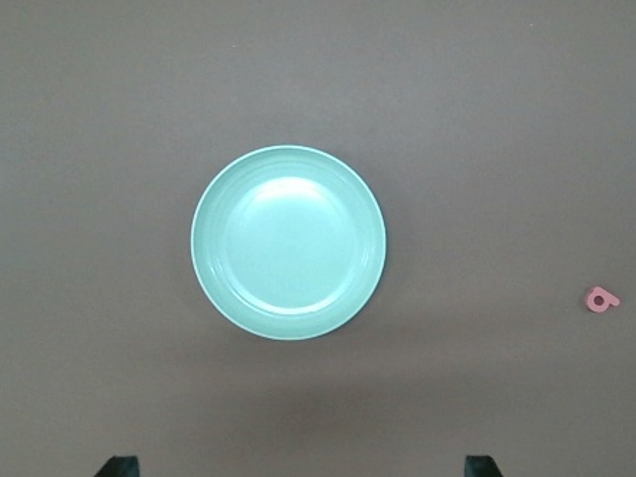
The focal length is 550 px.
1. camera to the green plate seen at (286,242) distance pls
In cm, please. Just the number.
57.3
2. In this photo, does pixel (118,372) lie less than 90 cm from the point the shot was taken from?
Yep.
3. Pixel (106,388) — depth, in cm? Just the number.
59.8
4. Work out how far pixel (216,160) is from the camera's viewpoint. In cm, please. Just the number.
57.8
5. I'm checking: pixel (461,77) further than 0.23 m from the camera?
Yep.
